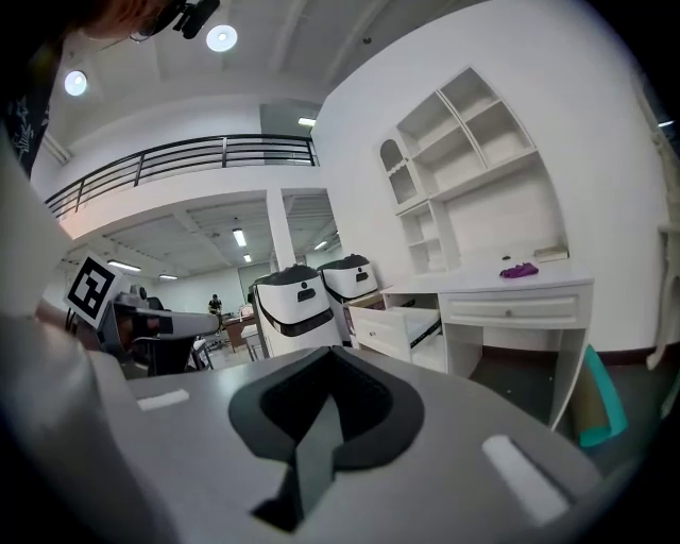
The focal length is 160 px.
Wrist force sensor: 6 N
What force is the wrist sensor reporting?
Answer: 6 N
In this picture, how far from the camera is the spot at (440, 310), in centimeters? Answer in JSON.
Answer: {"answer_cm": 64.6}
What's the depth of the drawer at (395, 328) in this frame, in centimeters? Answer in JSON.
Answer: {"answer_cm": 58.1}
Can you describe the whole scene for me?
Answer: A wide, fisheye view shows a white desk with built-in shelves, one drawer pulled open and a small purple item on top. Two white and black machines stand to the left of the desk, and a black-and-white square marker is farther left. A balcony with a dark railing runs above, and the gripper fills the bottom of the view.
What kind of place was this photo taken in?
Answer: It is a large indoor room with white walls, an upper balcony and ceiling lights.
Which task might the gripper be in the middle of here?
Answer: Possibly opening or closing a drawer
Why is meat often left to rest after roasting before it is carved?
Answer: Resting helps the meat keep more of its juices when it is cut.
